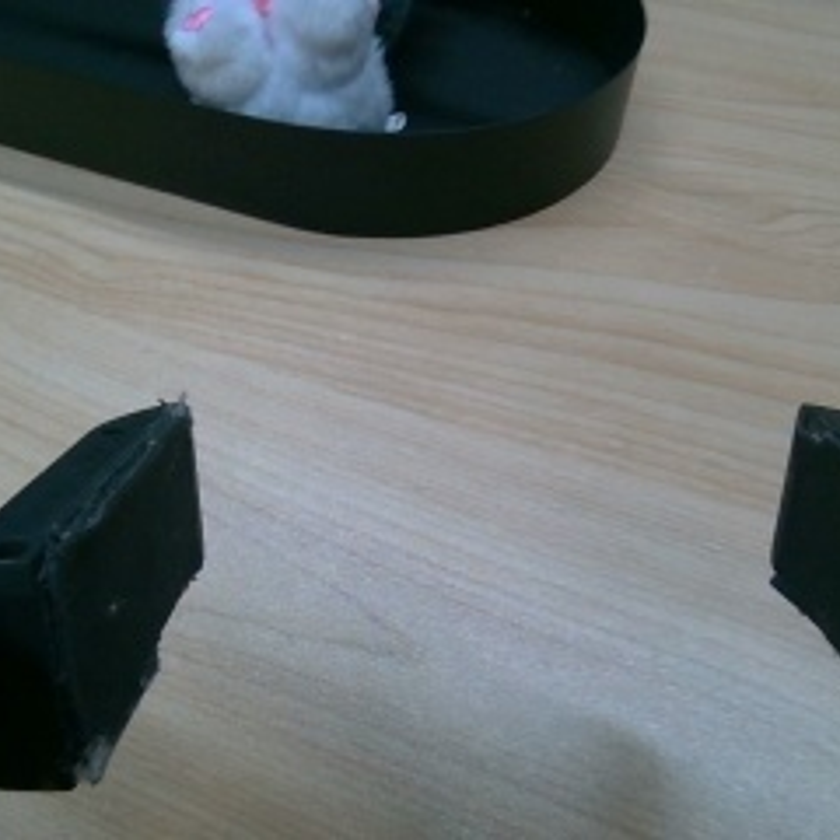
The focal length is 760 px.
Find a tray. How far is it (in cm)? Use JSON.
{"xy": [33, 75], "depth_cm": 19.4}
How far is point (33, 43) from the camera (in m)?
0.26
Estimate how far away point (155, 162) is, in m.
0.20
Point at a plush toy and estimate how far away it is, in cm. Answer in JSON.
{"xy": [281, 61], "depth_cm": 17.9}
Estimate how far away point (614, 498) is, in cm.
14.9
